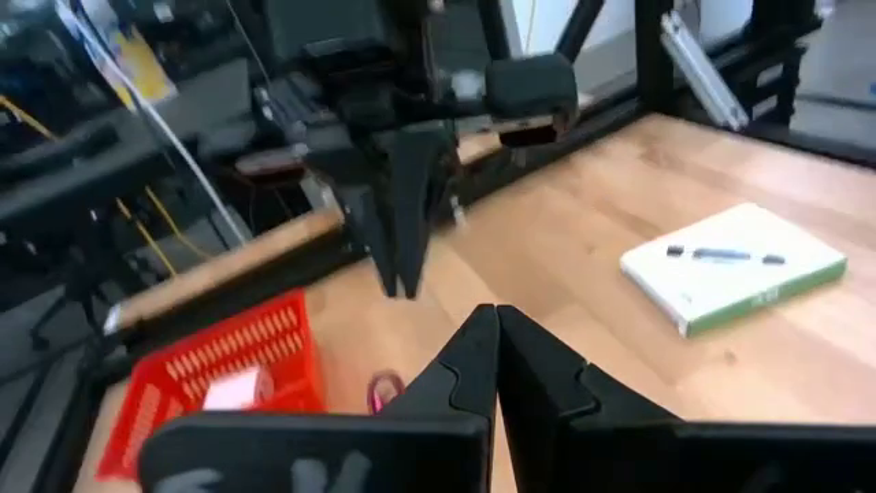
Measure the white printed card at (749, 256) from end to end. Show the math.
Real span ≈ 12.6 cm
Edge pixels: (650, 297), (810, 232)
Apparent span = √((810 - 650)² + (297 - 232)²) = 173 px
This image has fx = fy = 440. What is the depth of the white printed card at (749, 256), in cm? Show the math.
Depth = focal length × real span / apparent span = 440 × 12.6 / 173 = 32.0 cm
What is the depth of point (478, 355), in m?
0.077
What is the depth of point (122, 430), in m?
0.323
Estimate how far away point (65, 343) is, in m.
2.296
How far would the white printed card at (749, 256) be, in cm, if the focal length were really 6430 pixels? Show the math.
Depth = focal length × real span / apparent span = 6430 × 12.6 / 173 = 468.3 cm
